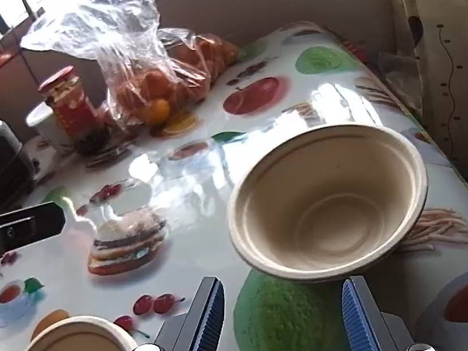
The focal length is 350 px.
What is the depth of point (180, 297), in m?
0.253
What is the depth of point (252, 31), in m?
0.638
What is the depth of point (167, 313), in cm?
24.5
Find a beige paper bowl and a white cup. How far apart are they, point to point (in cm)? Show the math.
Beige paper bowl: at (326, 203), depth ≈ 26.6 cm
White cup: at (40, 118), depth ≈ 45.8 cm
Gap in the image plane ≈ 44.2 cm
Depth gap = 45.8 - 26.6 = 19.2 cm
Total distance = √(gap in the image plane² + depth gap²) = √(44.2² + 19.2²) = 48.2 cm
